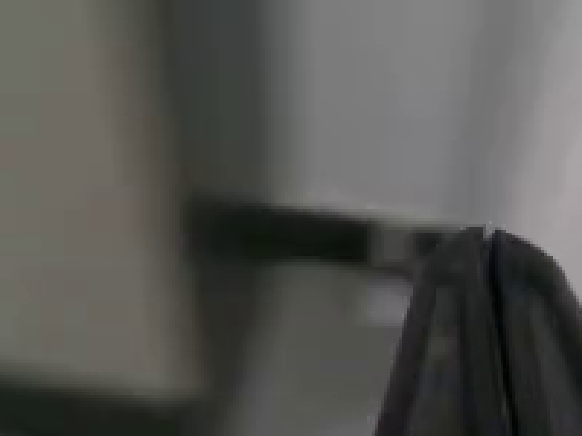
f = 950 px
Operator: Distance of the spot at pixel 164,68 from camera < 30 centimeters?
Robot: no
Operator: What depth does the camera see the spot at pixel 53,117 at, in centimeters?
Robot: approx. 55.3 centimeters
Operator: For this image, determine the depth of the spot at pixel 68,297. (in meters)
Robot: approx. 0.682 meters
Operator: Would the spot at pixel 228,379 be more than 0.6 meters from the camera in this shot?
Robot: yes
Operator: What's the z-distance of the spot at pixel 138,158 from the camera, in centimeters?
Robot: approx. 56.4 centimeters
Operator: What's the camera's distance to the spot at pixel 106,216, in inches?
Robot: approx. 24.0 inches
